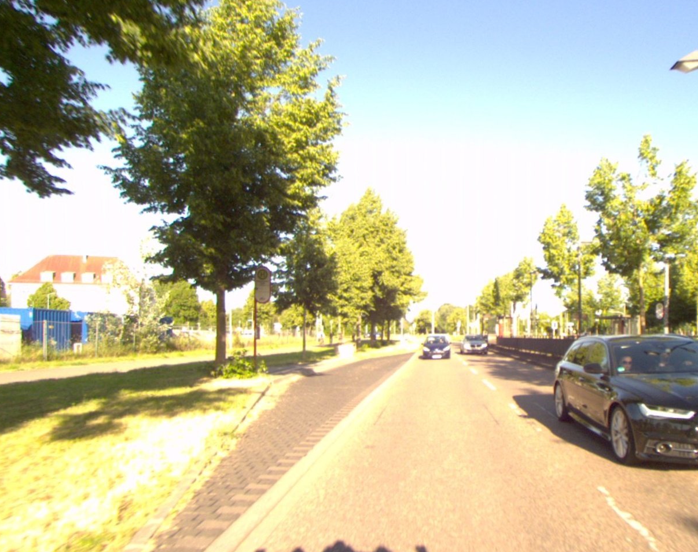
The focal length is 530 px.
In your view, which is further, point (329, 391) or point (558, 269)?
point (558, 269)

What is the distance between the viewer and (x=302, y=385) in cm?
1573

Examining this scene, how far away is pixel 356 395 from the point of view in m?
13.4

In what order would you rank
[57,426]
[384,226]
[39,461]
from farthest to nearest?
[384,226] > [57,426] > [39,461]

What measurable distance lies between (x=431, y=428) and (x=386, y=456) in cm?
216

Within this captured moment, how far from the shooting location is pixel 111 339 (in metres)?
30.1

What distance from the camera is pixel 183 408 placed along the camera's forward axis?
1051 centimetres

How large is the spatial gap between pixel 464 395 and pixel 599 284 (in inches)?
1797

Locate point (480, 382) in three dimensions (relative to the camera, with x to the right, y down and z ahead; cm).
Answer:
(417, 332, 1582)

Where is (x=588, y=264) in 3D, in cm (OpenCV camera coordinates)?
(1090, -58, 2264)

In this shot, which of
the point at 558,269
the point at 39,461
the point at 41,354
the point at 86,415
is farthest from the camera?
the point at 41,354

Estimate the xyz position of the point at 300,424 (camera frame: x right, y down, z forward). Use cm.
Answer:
(-79, 262, 930)

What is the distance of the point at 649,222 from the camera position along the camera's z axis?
1408cm

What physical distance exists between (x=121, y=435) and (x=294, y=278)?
61.0 feet

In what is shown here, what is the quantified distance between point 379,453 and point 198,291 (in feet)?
27.4

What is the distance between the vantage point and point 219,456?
657cm

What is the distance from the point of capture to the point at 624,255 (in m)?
13.7

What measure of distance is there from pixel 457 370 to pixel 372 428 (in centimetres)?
1264

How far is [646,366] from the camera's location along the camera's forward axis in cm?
763

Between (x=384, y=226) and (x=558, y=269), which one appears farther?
(x=384, y=226)

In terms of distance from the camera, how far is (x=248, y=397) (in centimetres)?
1193

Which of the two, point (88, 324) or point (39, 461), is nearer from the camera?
point (39, 461)

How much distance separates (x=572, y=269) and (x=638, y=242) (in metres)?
10.8
